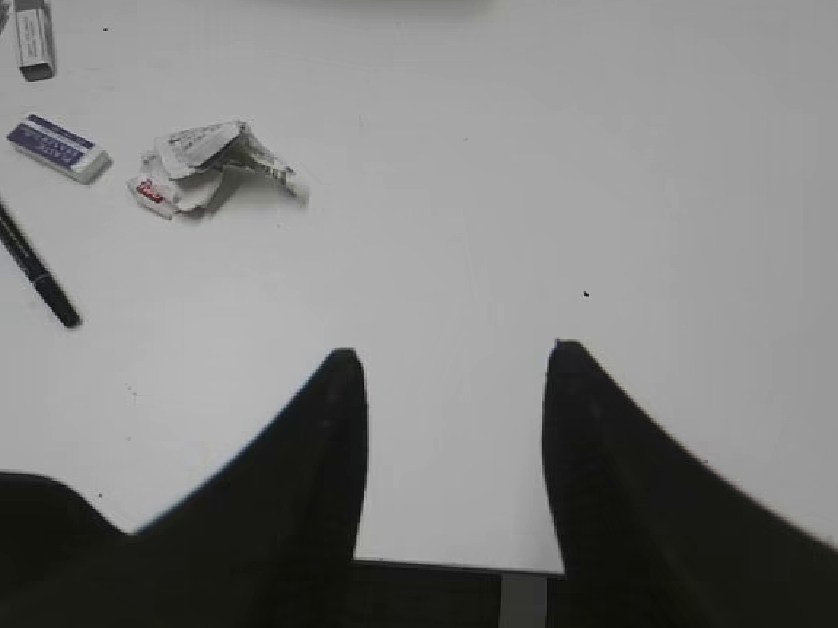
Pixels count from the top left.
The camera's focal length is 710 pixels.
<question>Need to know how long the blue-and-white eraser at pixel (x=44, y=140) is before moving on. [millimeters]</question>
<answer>About 50 millimeters.</answer>
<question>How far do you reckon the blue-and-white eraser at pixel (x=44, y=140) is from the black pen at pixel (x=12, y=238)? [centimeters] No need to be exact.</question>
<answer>The distance is about 6 centimeters.</answer>
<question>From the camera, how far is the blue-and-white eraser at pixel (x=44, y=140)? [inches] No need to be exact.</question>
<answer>I'd say 15 inches.</answer>
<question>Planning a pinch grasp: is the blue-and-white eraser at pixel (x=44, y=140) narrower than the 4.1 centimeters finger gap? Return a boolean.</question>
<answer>true</answer>
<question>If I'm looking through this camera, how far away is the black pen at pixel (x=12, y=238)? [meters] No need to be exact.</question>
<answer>It's about 0.35 meters away.</answer>
